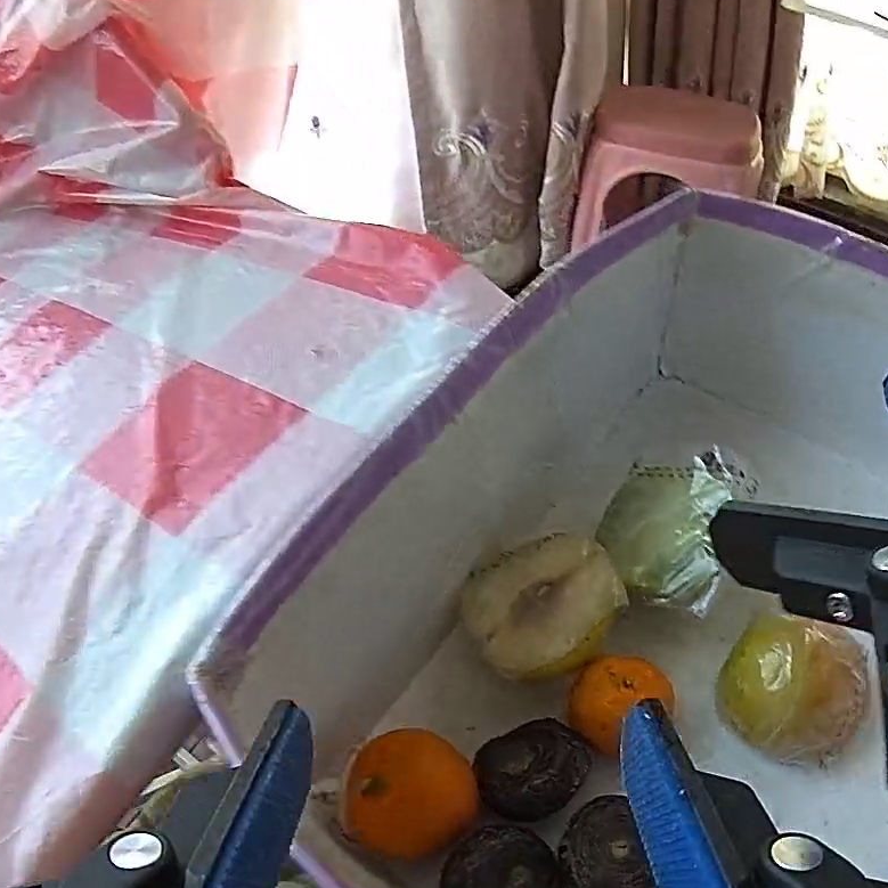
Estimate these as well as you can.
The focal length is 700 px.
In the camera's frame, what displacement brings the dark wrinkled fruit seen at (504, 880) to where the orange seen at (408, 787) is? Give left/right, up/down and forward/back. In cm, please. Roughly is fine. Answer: left by 3 centimetres; up by 3 centimetres; forward by 1 centimetre
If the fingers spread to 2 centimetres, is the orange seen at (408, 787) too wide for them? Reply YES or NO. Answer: YES
